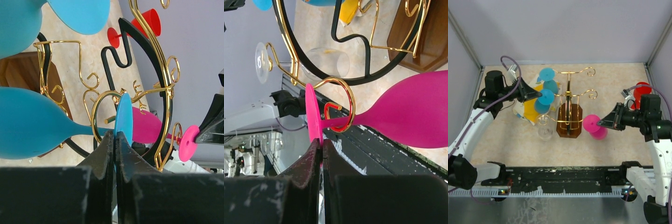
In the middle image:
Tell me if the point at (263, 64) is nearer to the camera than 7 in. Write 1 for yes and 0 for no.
0
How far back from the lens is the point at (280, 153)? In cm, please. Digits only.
100.6
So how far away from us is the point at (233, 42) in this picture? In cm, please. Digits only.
71.8
